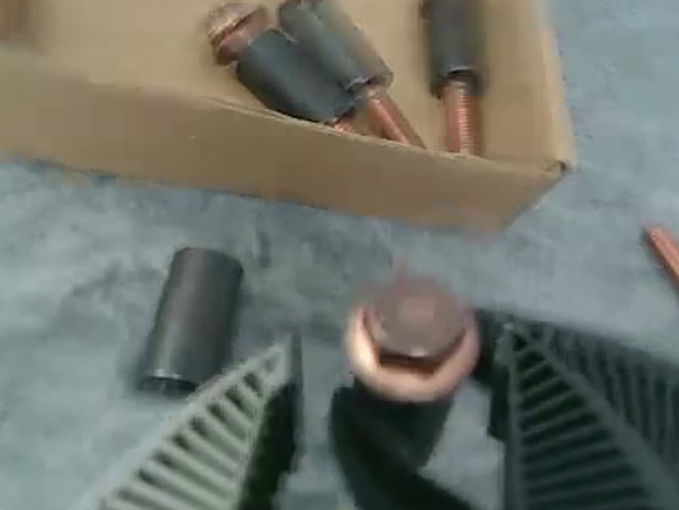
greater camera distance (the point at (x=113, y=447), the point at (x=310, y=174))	the point at (x=310, y=174)
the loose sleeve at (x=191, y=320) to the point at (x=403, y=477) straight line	67 mm
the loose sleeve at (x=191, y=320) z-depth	153 mm
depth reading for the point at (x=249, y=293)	169 mm
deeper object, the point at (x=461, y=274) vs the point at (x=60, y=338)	the point at (x=461, y=274)
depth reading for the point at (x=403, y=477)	101 mm
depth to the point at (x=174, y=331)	151 mm
